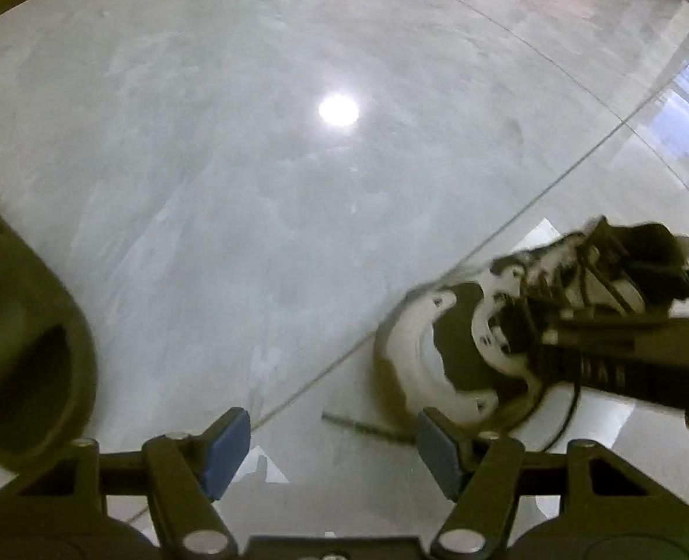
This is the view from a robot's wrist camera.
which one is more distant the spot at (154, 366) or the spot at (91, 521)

The spot at (154, 366)

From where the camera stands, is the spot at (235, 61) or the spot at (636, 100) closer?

The spot at (235, 61)

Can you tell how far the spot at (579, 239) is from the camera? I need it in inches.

Approx. 9.5 in

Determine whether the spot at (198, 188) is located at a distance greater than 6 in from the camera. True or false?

True

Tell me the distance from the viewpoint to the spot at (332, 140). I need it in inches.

Approx. 14.4 in

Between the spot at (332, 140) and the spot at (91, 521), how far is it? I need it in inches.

Approx. 13.8 in

